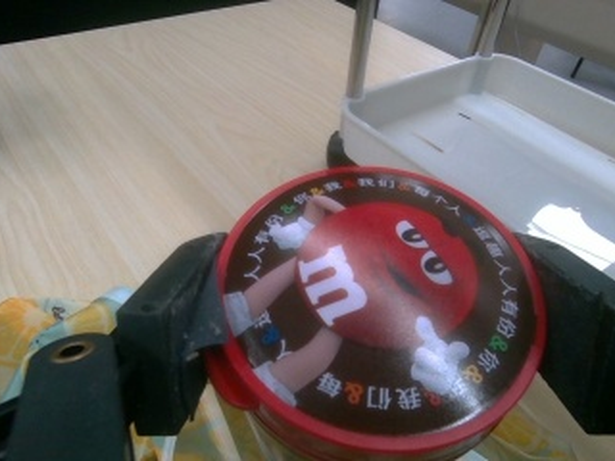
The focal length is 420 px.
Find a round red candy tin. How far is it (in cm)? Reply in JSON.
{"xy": [381, 306], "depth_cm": 7.8}
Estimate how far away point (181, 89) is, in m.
0.442
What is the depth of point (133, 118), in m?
0.399
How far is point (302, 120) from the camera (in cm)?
41.5
